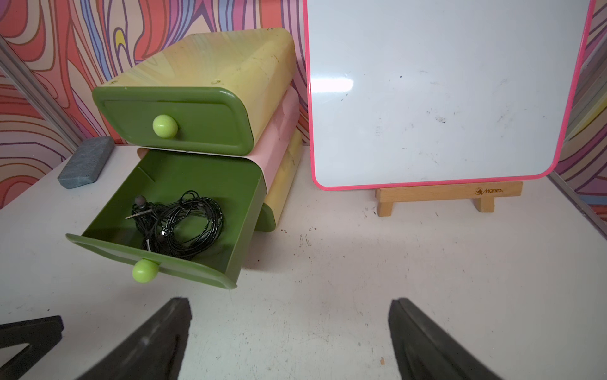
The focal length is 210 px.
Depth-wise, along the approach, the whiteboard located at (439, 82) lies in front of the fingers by 26 centimetres.
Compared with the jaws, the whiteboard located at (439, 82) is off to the right.
